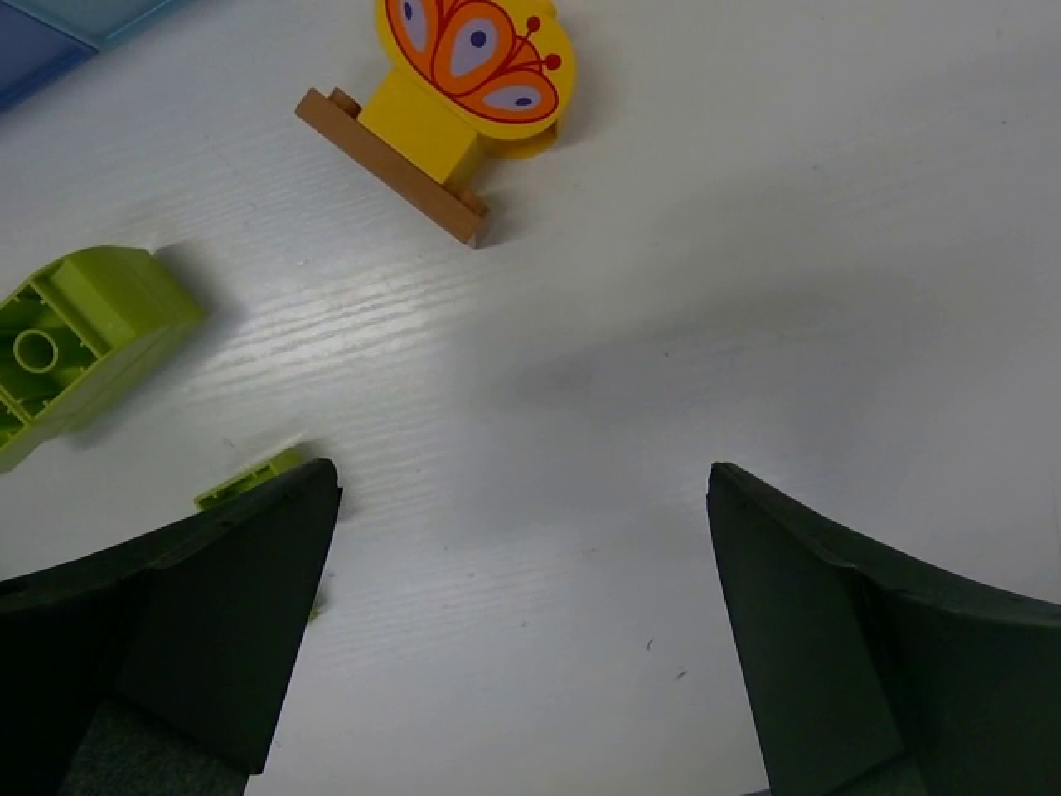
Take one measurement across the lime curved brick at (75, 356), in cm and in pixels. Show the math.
Actual size ≈ 4.8 cm
Edge pixels: (20, 286), (111, 401)
Size in pixels = √((111 − 20)² + (401 − 286)²) = 147 px
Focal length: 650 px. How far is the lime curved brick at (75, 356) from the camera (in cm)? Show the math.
Depth = focal length × actual size ÷ size in pixels = 650 × 4.8 ÷ 147 = 21.2 cm
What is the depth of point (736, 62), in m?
0.217
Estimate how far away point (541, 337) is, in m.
0.233
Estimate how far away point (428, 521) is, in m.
0.244
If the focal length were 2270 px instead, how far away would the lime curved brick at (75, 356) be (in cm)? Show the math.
Depth = focal length × actual size ÷ size in pixels = 2270 × 4.8 ÷ 147 = 74.1 cm
